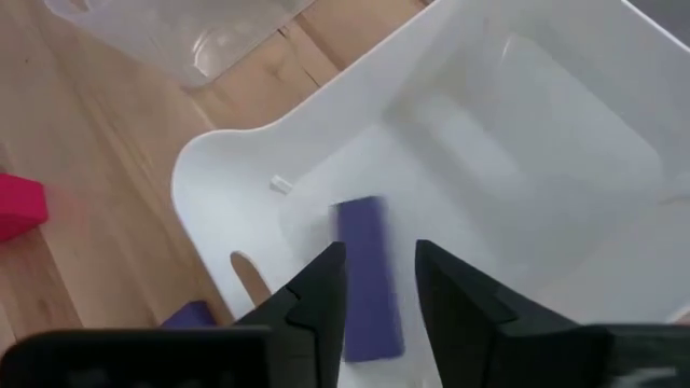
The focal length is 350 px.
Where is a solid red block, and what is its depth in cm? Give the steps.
Position in the image: (23, 195)
Opposite edges: (24, 179), (24, 232)
Size in the image = 232 - 179 = 53 px
Real size ≈ 3.5 cm
Distance from the camera = focal length · real size / size in the image = 350 · 3.5 / 53 = 23.1 cm
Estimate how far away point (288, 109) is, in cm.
21.7
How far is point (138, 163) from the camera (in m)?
0.229
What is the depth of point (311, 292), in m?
0.071
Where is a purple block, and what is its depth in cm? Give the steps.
Position in the image: (372, 321)
Opposite edges: (365, 197), (374, 359)
Size in the image = √((374 - 365)² + (359 - 197)²) = 162 px
Real size ≈ 7.7 cm
Distance from the camera = focal length · real size / size in the image = 350 · 7.7 / 162 = 16.6 cm
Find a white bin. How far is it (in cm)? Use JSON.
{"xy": [504, 120], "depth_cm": 18.7}
